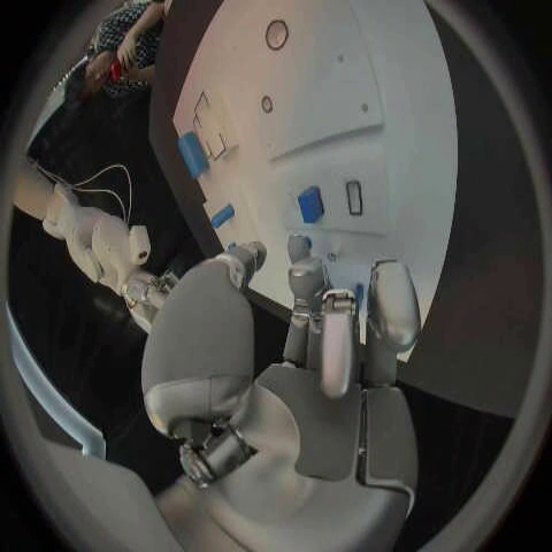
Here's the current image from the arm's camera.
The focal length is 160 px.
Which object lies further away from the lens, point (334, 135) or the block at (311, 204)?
block at (311, 204)
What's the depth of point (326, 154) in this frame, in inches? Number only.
4.4
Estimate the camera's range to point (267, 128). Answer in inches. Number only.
5.0
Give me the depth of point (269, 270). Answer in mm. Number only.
296
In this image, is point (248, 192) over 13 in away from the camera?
Nope
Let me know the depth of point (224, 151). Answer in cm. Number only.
16.2
